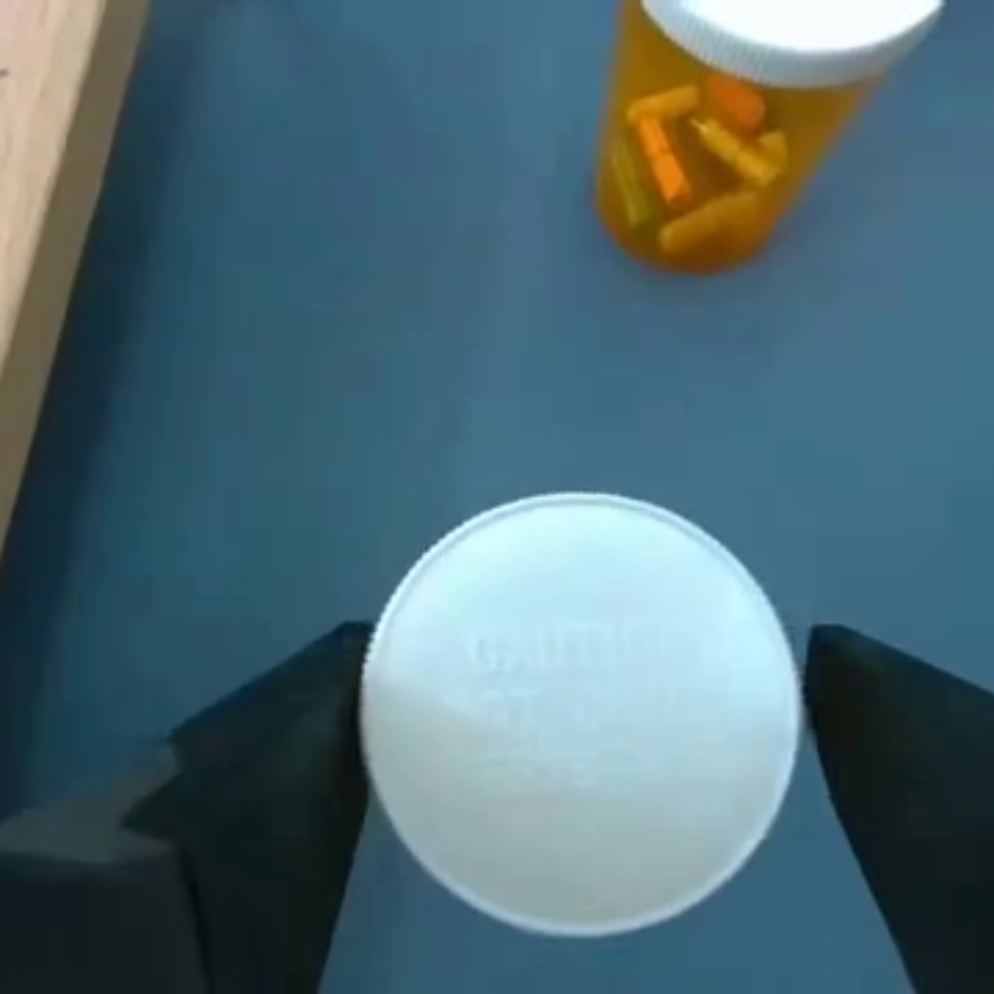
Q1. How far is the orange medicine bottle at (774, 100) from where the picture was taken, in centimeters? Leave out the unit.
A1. 12.8

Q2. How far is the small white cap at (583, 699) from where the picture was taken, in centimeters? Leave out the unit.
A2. 8.3

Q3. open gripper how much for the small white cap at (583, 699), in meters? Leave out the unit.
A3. 0.041

